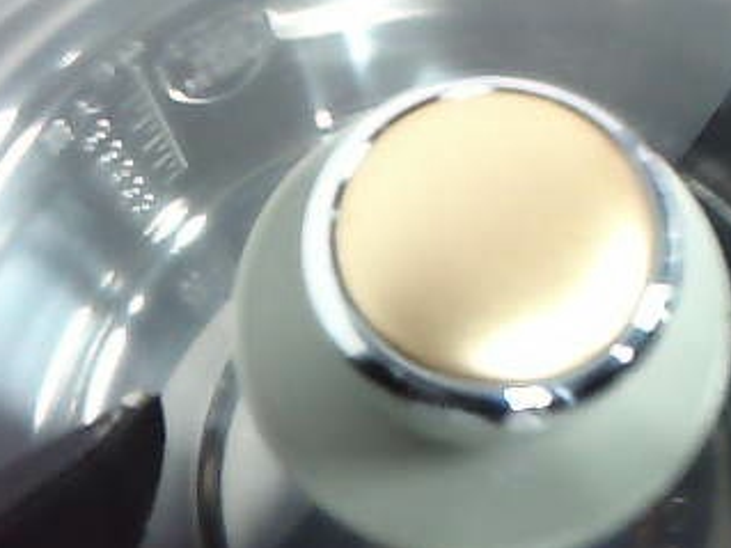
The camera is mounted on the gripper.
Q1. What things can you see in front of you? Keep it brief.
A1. A round knob, a clear lid-like surface and a dark gripper tip

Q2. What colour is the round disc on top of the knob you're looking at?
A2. The disc on top of the knob is gold.

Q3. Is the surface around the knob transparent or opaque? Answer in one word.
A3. Transparent

Q4. please estimate depth for the spot at pixel 443,260
A4. Close to 13.1 cm.

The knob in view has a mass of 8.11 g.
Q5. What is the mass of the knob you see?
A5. 8.11 g

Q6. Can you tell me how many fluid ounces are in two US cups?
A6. Two US cups are equal to 16 US fluid ounces.

